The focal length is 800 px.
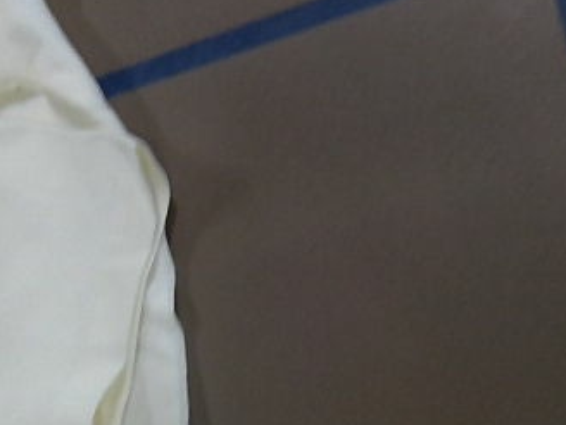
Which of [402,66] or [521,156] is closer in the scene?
[521,156]

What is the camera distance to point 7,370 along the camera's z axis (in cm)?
29.4

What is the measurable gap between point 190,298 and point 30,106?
0.100m

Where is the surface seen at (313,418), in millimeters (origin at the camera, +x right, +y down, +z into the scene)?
(10, 67, 255)

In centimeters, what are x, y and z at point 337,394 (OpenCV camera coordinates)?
(1.8, 5.9, 25.4)

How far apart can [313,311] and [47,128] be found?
124 millimetres

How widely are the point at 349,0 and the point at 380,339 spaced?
11.8 cm

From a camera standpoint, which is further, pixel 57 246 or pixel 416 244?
pixel 57 246

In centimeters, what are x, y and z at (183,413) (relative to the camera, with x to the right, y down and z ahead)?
(-3.4, 6.8, 26.9)

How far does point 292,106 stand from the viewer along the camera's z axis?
11.13 inches

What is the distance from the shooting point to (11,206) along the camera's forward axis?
30.6 cm

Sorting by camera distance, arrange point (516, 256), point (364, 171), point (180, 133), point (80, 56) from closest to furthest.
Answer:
point (516, 256) → point (364, 171) → point (180, 133) → point (80, 56)

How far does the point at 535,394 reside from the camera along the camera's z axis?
233 millimetres

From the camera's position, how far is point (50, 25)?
0.319 m

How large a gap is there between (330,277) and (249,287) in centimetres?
2.9

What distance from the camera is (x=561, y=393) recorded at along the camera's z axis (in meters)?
0.230

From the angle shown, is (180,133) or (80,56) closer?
(180,133)

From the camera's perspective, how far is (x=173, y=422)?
0.881ft

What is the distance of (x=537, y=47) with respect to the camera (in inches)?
10.12

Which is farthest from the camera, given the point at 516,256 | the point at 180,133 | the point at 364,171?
the point at 180,133

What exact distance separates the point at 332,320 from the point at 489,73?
0.095 meters

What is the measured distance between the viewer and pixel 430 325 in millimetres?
248

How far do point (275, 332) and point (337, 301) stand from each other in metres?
0.024
